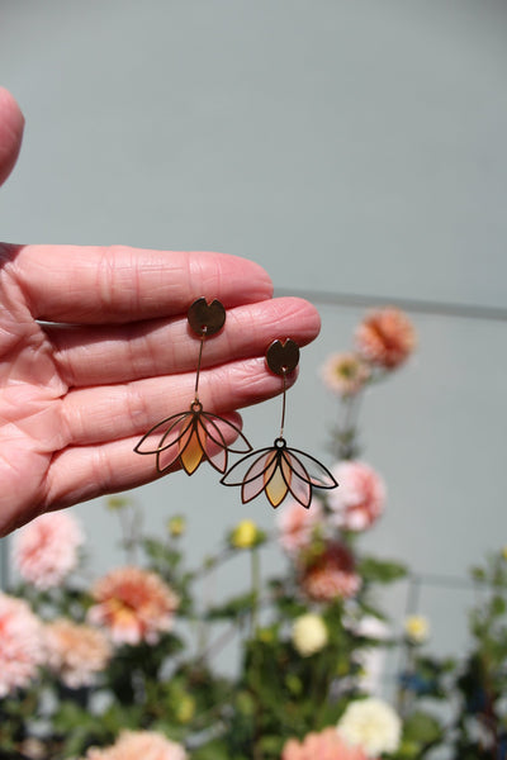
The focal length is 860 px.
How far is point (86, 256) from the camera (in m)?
0.22
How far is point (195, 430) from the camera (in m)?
0.23
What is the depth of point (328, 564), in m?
0.29
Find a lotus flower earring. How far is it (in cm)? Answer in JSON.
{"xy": [195, 421], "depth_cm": 23.0}
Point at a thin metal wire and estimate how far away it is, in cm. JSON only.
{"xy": [199, 365], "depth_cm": 23.0}
